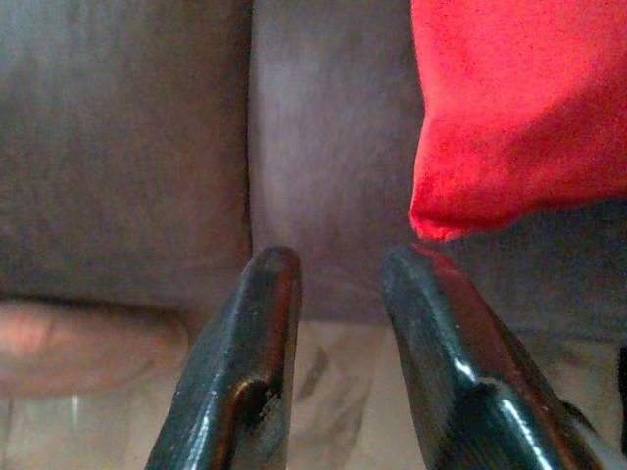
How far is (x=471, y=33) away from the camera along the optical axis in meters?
0.174

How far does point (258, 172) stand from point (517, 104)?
0.538ft

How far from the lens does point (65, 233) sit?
0.305 m

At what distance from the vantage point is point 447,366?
2.40 inches

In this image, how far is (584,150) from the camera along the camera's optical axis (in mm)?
161

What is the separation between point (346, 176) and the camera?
9.54 inches

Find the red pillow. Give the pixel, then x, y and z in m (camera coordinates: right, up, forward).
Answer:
[509, 109], at (0.078, 0.051, 0.161)

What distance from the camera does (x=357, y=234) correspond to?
252mm

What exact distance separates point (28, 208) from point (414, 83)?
0.287 m

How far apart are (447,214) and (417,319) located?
0.412 ft

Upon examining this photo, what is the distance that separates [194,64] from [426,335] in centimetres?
25.3

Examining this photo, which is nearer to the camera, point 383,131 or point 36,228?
point 383,131

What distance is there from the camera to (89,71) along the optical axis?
0.264m

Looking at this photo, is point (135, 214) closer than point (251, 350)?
No

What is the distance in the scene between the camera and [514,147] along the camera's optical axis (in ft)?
0.540

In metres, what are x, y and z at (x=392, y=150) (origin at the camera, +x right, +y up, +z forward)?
(0.043, 0.048, 0.230)

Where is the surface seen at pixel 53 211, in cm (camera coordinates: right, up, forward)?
(-19.7, 1.7, 29.6)

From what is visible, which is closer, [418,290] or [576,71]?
[418,290]
